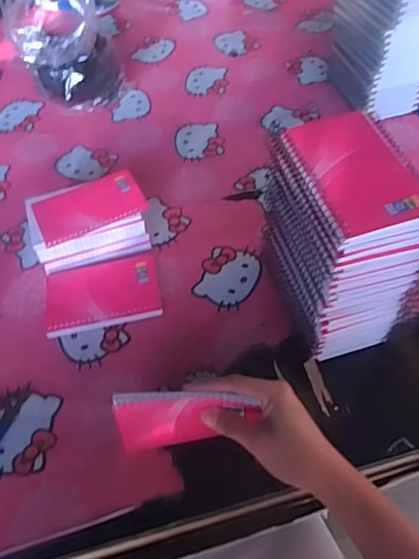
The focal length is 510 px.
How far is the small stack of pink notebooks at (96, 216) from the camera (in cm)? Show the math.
Endpoints: (30, 236), (148, 207)
True size ~ 15.1 cm
Apparent size = sqrt((148 - 30)**2 + (236 - 207)**2) = 122 px
Distance from the camera = focal length * true size / apparent size = 510 * 15.1 / 122 = 63.1 cm
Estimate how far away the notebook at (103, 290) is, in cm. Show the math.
Endpoints: (45, 306), (158, 283)
True size ~ 13.5 cm
Apparent size = sqrt((158 - 45)**2 + (306 - 283)**2) = 115 px
Distance from the camera = focal length * true size / apparent size = 510 * 13.5 / 115 = 59.9 cm
